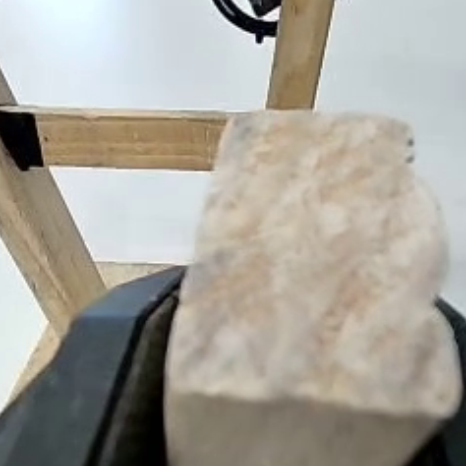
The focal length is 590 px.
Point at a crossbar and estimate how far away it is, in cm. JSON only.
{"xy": [134, 140], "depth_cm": 19.9}
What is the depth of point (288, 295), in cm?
6.3
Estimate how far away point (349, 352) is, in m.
0.059
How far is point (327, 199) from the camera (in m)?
0.070
